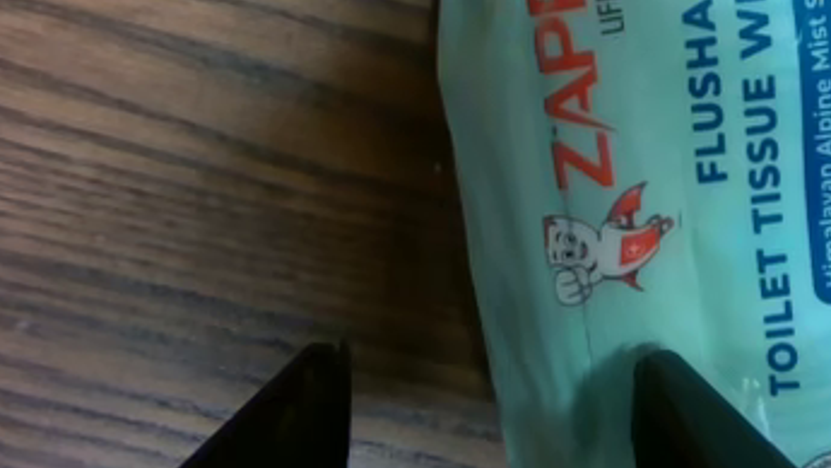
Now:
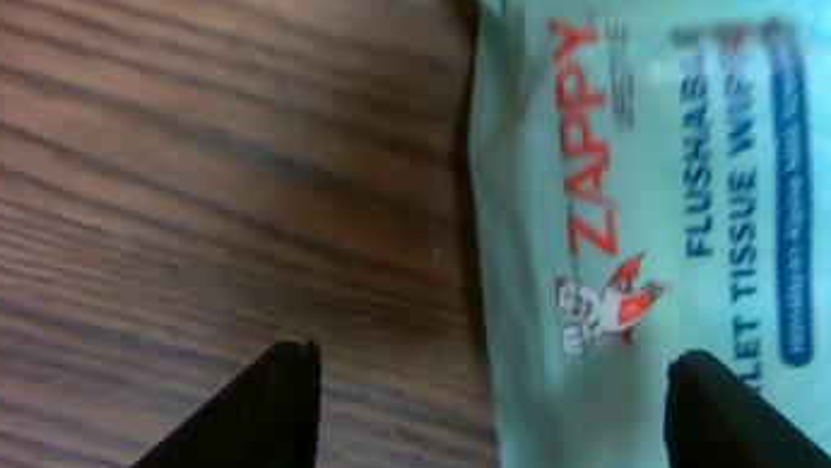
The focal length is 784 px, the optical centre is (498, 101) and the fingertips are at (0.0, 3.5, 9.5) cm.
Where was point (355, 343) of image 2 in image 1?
[348, 272]
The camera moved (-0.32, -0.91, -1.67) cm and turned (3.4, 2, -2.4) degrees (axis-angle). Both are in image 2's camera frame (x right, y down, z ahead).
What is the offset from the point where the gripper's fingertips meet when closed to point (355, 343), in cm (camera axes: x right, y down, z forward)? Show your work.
Same point in image 1: (348, 272)
Lens distortion: small
Corrected for the turn = (348, 272) rotated by (-3.4, -2, 2.4) degrees = (309, 316)
Parallax in x = 309 - 355 = -46 px
Pixels from centre = 309 - 498 = -189 px
Depth = (focal length · move right - pixels from centre · move ahead) / parallax = (784 · (-0.32) - (-189) · (-1.67)) / (-46) = (-250.88 - 315.63) / (-46) = -566.51 / (-46) = 12.3 cm
Right of the camera = (x - centre x) · depth / focal length = (355 - 498) · 12.3 / 784 = -2.2 cm
Down from the camera = (y - centre y) · depth / focal length = (343 - 101) · 12.3 / 784 = 3.8 cm
From the fingertips = (right, down, depth) - fingertips = (-2.2, 3.8, 12.3) - (0.0, 3.5, 9.5) = (-2.2, 0.3, 2.8) cm
If I closed now, would that point be between the fingertips? no
